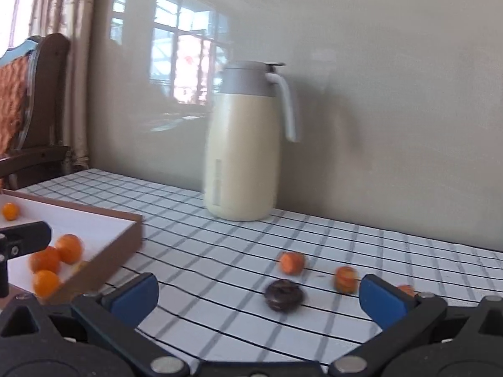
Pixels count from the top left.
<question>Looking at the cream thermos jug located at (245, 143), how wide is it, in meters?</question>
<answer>Best guess: 0.130m.</answer>
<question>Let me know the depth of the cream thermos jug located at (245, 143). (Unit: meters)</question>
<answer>I'd say 0.501m.</answer>
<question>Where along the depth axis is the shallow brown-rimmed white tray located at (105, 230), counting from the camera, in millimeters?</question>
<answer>419mm.</answer>
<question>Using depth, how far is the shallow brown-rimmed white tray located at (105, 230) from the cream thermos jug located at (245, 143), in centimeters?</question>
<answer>approx 26.0cm</answer>
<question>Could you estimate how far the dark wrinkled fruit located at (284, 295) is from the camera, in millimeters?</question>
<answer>Looks like 311mm.</answer>
